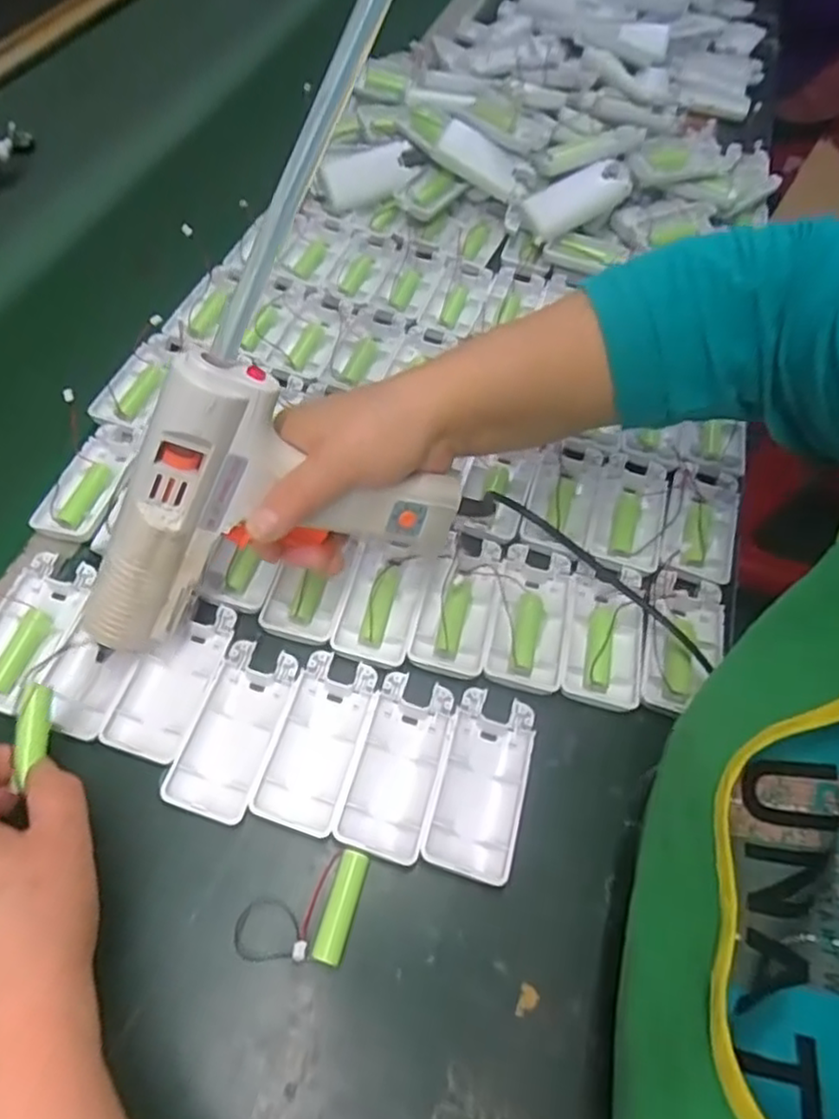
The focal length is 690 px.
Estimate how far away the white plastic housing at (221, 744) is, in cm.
37.9
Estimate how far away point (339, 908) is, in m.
0.329
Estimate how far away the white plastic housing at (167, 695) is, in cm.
39.5
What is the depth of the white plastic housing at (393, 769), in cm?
37.2
